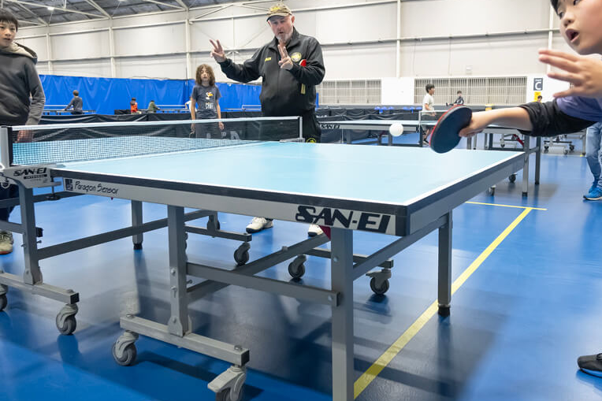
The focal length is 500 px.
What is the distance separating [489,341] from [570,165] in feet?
26.9

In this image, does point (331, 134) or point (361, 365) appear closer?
point (361, 365)

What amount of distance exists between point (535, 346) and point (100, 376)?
2072 millimetres

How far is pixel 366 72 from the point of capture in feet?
71.2

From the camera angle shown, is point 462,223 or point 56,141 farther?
point 462,223

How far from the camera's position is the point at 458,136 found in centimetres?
184

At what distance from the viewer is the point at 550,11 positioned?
16726 millimetres

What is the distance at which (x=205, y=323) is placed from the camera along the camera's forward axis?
2.91m

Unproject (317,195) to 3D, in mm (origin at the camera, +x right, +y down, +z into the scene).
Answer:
(52, -16, 1505)

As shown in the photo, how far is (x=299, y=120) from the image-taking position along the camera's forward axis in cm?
432

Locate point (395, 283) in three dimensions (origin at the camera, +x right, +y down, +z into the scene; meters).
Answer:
(0.66, 0.57, 3.45)

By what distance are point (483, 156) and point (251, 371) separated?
1582mm

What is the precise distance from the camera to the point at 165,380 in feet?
7.59

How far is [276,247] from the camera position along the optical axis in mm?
4306

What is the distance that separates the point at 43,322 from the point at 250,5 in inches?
903

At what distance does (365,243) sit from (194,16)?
23963mm

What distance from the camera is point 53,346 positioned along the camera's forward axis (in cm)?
269

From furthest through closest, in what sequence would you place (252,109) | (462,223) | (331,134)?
1. (252,109)
2. (331,134)
3. (462,223)

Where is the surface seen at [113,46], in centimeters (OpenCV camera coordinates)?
(-1034, -860, 2862)

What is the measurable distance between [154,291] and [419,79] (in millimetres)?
18661

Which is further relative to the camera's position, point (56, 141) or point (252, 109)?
point (252, 109)

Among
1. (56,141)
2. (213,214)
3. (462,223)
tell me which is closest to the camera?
(56,141)

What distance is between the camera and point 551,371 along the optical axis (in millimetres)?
2254
